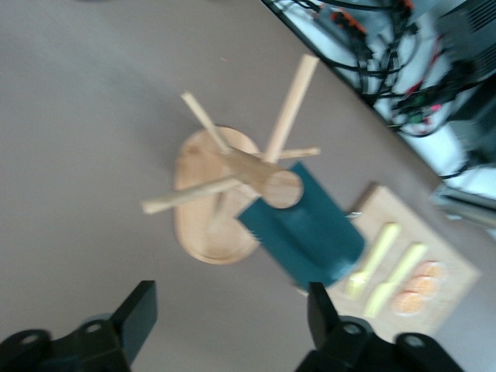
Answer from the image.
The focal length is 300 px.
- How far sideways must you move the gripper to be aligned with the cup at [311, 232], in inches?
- Right 2.1in
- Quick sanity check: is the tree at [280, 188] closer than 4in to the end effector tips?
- Yes
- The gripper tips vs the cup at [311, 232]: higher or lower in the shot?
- Lower
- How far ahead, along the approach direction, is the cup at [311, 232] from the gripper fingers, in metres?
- Roughly 0.048m
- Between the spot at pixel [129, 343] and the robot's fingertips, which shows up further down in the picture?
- The spot at pixel [129, 343]
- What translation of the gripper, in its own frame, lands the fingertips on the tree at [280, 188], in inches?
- Right 1.1in, up 2.4in and forward 1.1in
